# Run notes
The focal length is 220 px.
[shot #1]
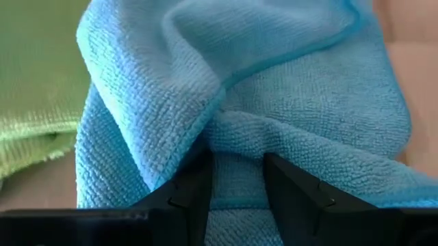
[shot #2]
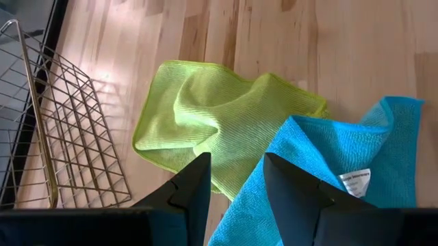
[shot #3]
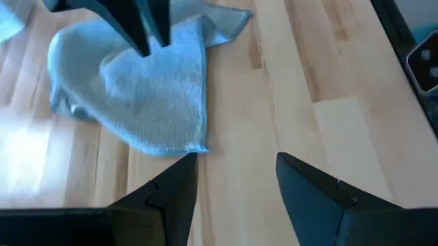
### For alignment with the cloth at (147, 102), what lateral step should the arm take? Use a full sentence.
The lateral move that lines the hand up with the cloth at (147, 102) is 0.106 meters to the left.

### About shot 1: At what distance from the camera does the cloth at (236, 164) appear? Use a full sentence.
The cloth at (236, 164) lies at roughly 0.104 meters from the camera.

